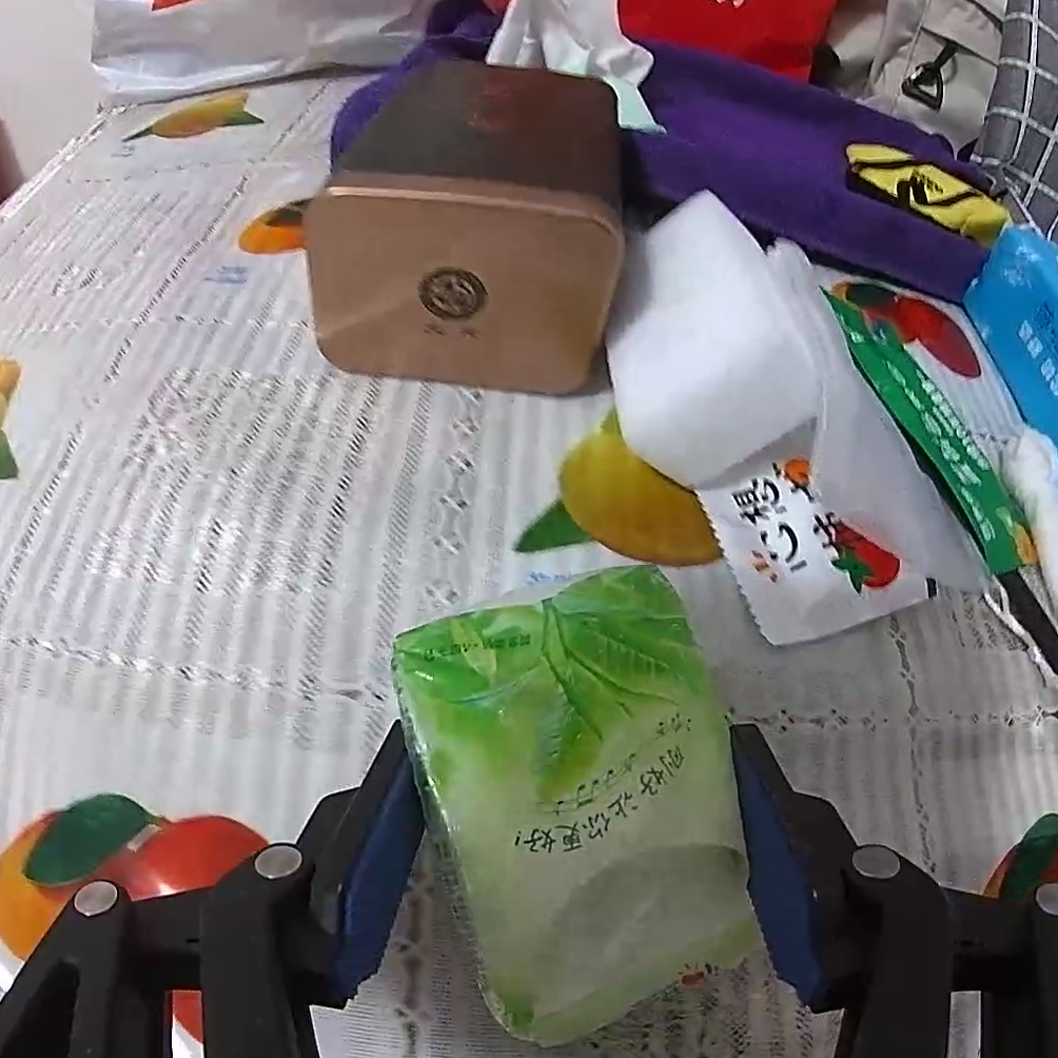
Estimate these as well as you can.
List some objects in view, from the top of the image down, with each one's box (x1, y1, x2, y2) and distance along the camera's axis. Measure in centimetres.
brown metal tin box: [308, 61, 624, 393], 14.0 cm
green plastic packet: [828, 296, 1035, 575], 18.4 cm
white snack wrapper: [698, 434, 934, 646], 16.9 cm
green plastic packet: [393, 567, 758, 1044], 10.2 cm

